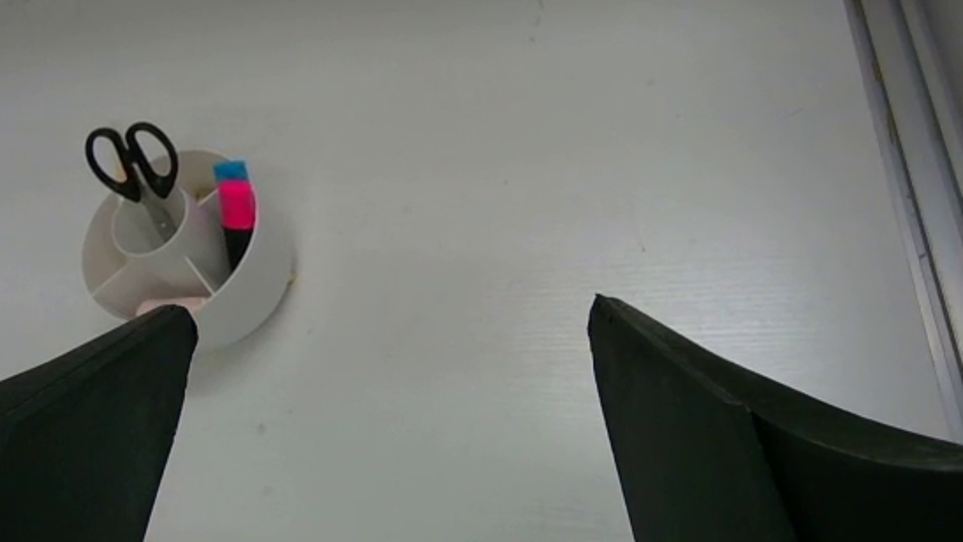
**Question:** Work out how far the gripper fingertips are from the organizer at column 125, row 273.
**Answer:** 42.3 cm

